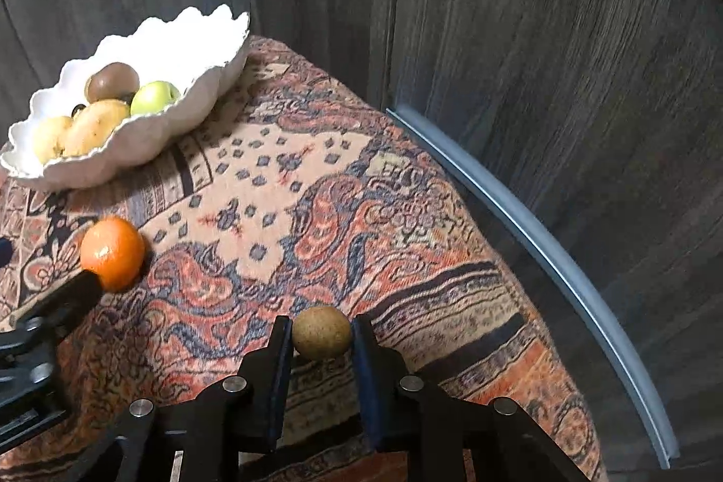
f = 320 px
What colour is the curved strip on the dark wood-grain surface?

The curved strip is grey.

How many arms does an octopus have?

An octopus has eight arms.

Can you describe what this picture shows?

A black gripper holds a small round brownish item above a patterned cloth, with an orange fruit and a white dish of produce on the left and dark wood-grain panels behind.

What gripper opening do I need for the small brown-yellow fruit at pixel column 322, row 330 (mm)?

21

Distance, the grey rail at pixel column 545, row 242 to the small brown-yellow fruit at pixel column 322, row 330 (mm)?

248

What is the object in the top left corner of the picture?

It is a scalloped bowl with several fruits or vegetables in it.

